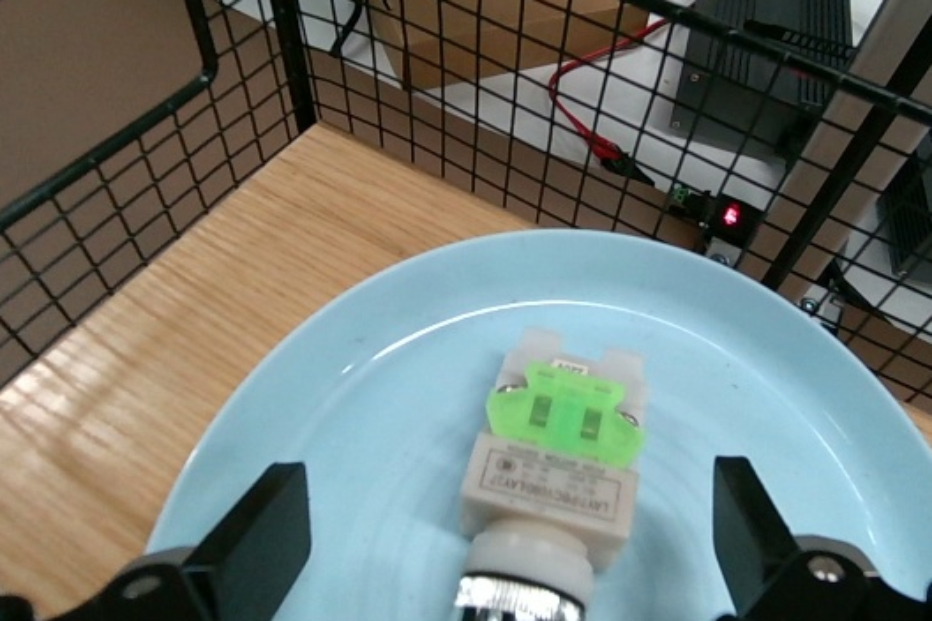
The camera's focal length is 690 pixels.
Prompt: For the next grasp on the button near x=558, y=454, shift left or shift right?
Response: Right.

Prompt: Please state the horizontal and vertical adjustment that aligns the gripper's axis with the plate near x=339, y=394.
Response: Left by 4.6 centimeters and up by 1.5 centimeters.

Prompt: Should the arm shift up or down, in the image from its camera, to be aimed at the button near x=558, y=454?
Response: Up.

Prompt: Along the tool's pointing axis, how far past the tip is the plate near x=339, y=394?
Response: 1.4 centimeters.

